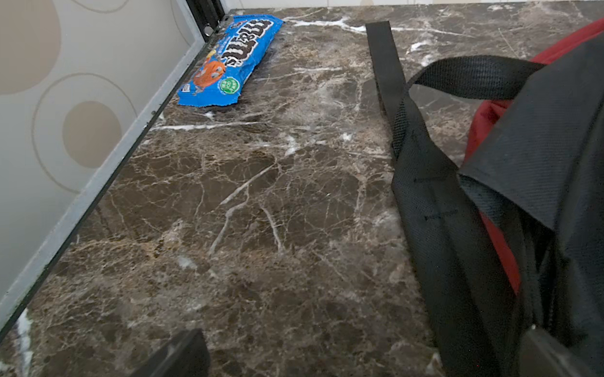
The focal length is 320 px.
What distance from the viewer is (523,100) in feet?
0.439

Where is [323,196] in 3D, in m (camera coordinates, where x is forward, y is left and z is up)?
(0.223, -0.016, -0.005)

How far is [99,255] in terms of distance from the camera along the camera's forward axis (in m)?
0.239

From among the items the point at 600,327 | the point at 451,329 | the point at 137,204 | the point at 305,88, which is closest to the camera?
the point at 600,327

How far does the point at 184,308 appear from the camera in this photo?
0.203m

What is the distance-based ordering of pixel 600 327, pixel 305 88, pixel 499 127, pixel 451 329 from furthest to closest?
1. pixel 305 88
2. pixel 451 329
3. pixel 499 127
4. pixel 600 327

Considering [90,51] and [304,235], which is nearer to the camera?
[304,235]

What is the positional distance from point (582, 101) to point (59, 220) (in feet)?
1.267

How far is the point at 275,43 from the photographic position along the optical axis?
1.150 ft

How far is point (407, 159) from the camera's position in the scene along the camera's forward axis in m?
0.213

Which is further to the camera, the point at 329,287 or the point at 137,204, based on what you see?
the point at 137,204

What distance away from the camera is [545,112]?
131mm

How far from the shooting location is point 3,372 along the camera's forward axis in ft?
0.688

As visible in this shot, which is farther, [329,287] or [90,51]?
[90,51]

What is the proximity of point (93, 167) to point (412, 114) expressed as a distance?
293 millimetres

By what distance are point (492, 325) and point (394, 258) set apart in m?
0.059

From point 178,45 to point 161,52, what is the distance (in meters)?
0.031

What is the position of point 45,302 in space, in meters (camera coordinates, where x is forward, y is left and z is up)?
(0.229, 0.147, -0.061)

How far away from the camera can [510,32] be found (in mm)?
280

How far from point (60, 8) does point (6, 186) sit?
14.1cm

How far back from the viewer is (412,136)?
0.721 feet

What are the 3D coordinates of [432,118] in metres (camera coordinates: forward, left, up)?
(0.240, -0.104, 0.052)

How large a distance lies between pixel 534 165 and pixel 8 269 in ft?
1.164
